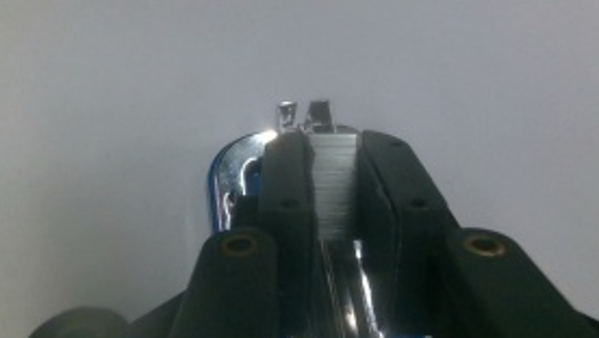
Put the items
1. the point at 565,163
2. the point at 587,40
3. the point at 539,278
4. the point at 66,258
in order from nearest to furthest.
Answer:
the point at 539,278 < the point at 66,258 < the point at 565,163 < the point at 587,40

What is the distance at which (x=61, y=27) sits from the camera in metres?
0.177

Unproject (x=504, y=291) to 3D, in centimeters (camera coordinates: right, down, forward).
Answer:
(2.6, 1.5, 6.1)

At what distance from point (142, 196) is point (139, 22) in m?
0.072

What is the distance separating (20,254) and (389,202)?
122mm

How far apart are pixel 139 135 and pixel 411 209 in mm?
115

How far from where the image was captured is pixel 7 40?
172mm

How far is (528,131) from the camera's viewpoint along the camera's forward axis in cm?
17.6

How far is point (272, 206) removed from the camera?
0.251 feet

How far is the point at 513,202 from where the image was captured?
16.4 cm

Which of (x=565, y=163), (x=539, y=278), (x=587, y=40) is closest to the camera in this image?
(x=539, y=278)

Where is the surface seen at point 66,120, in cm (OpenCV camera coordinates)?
(-8.2, -1.7, 16.2)

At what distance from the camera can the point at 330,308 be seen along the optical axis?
3.62 inches

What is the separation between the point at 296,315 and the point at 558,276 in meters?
0.118

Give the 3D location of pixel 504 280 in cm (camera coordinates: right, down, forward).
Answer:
(2.7, 1.4, 6.3)

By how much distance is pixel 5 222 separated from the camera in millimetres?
147

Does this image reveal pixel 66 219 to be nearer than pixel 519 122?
Yes

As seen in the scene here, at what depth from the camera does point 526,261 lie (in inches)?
2.63

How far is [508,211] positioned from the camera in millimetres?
163

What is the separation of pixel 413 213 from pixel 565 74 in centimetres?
15.0

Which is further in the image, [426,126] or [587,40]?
[587,40]

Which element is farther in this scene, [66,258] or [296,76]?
[296,76]

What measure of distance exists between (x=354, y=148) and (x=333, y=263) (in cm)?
2.3
